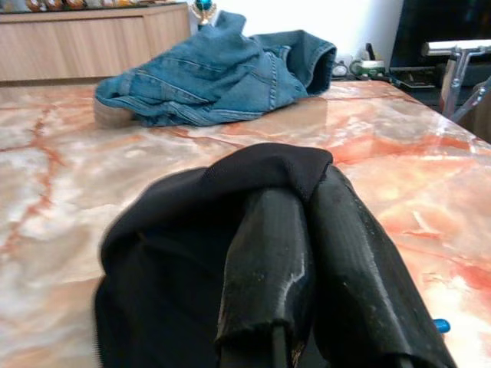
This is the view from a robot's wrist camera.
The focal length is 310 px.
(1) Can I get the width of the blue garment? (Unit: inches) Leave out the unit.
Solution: 5.5
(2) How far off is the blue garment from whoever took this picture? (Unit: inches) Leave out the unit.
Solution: 19.2
